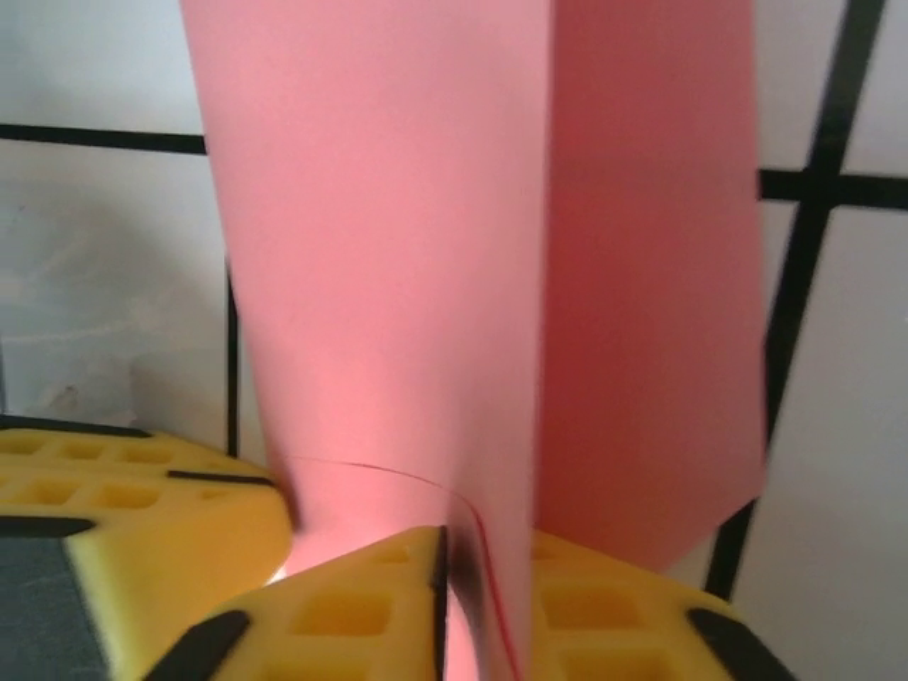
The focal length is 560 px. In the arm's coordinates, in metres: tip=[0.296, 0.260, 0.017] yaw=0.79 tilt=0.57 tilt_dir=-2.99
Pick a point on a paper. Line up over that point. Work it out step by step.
Paper: pixel (383, 241)
Spot straight below the gripper: (465, 553)
Error right in the picture ≈ -0.015 m
Error up in the picture ≈ 0.052 m
Picture right, in the arm's axes = (cos(yaw), sin(yaw)) = (cos(0.79), sin(0.79)) = (0.704, 0.710)
Picture up, in the arm's axes = (-sin(yaw), cos(yaw)) = (-0.710, 0.704)
Move = error right × picture right + error up × picture up = -0.015 × (0.704, 0.710) + 0.052 × (-0.710, 0.704) = (-0.047, 0.026) m
Goal = tip + move = (0.296, 0.260) + (-0.047, 0.026) = (0.249, 0.286) m
Distance to move = √((-0.047)² + 0.026²) = 0.054 m
Lined up already (within 0.02 m)? 0.054 ≥ 0.02, so no
